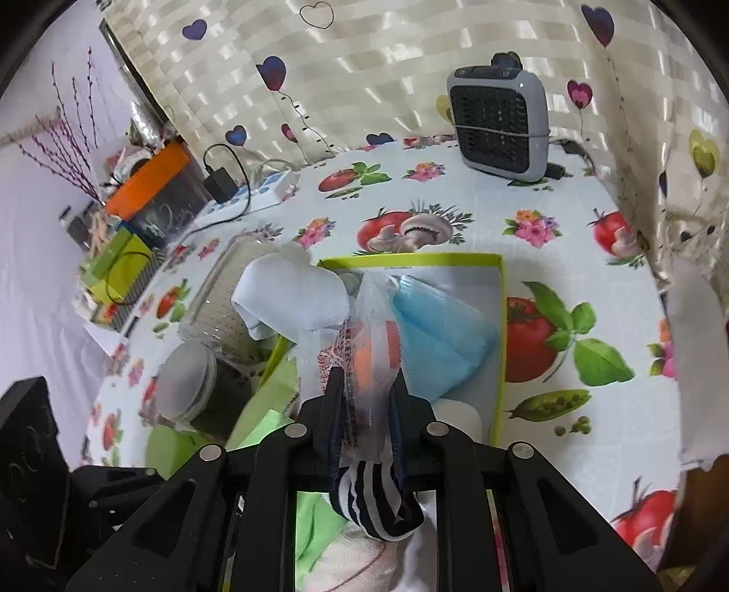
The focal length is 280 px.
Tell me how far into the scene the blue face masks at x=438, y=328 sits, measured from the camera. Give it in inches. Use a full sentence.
Measured from the camera, the blue face masks at x=438, y=328 is 6.7 in away.
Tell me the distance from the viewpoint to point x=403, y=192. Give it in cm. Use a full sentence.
Along the camera's viewing axis, point x=403, y=192 is 32.3 cm out.
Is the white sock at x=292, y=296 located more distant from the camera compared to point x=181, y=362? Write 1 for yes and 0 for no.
0
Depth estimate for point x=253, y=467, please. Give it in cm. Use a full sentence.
The range from the camera to point x=253, y=467 is 6.4 cm.
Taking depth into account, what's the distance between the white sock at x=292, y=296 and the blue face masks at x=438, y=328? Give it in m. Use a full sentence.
A straight line from the white sock at x=292, y=296 to the blue face masks at x=438, y=328 would be 0.090 m long.
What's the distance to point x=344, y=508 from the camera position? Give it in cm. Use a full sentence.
From where the picture was taken, point x=344, y=508 is about 9.1 cm away.
